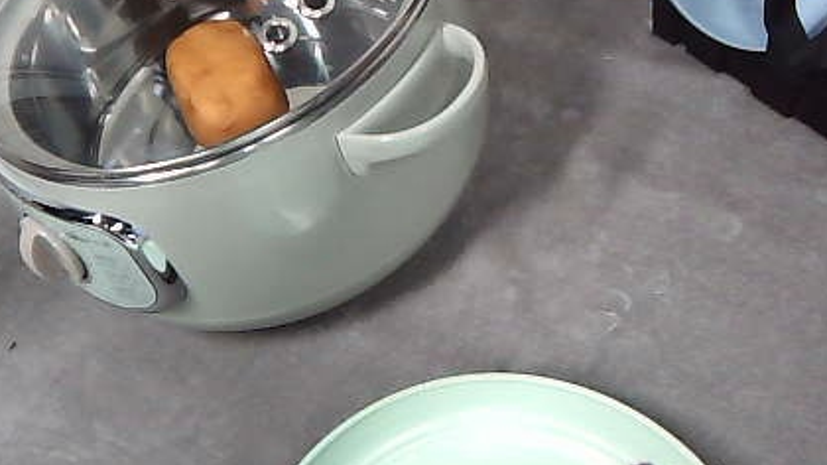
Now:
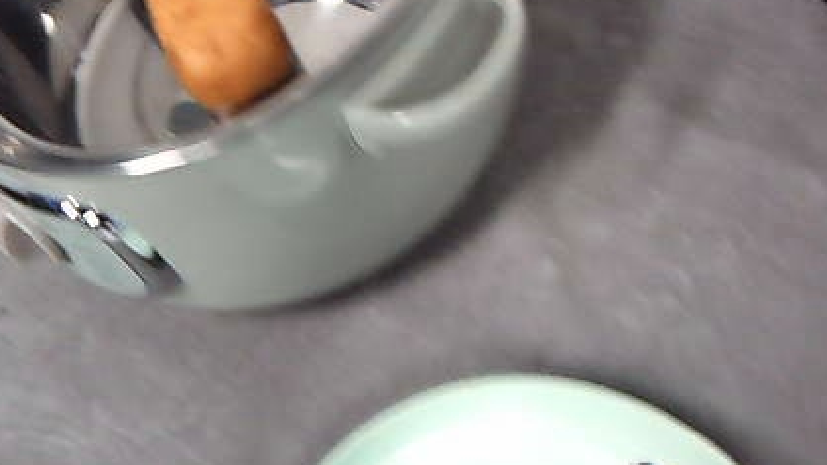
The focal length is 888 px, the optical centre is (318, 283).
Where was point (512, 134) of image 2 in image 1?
[478, 188]
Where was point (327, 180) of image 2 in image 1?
[319, 194]
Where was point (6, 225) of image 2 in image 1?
[36, 239]
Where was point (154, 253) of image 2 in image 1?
[167, 264]
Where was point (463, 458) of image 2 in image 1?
[436, 450]
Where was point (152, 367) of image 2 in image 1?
[152, 388]
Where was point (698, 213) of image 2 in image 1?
[637, 248]
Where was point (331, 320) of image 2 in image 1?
[318, 342]
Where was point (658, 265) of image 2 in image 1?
[605, 289]
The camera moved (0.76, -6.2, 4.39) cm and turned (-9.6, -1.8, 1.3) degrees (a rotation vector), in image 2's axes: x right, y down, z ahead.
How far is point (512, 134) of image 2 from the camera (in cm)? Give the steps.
Same point in image 1: (478, 188)
Lens distortion: small
Without the rotation = (478, 188) rotated by (9.6, 1.8, -1.3) degrees = (509, 28)
Disparity in y = 28 - 134 = -106 px
Pixels from centre = 28 - 283 = -255 px
Depth = (focal length * move down - pixels from centre * move ahead) / disparity = (888 * (-6.2) - (-255) * 4.39) / (-106) = (-5505.6 - (-1119.45)) / (-106) = -4386.15 / (-106) = 41.4 cm
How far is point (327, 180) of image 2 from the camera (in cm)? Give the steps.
Same point in image 1: (319, 194)
Lens distortion: small
Without the rotation = (319, 194) rotated by (9.6, 1.8, -1.3) degrees = (344, 39)
Disparity in y = 39 - 180 = -141 px
Pixels from centre = 39 - 283 = -244 px
Depth = (focal length * move down - pixels from centre * move ahead) / disparity = (888 * (-6.2) - (-244) * 4.39) / (-141) = (-5505.6 - (-1071.16)) / (-141) = -4434.44 / (-141) = 31.4 cm
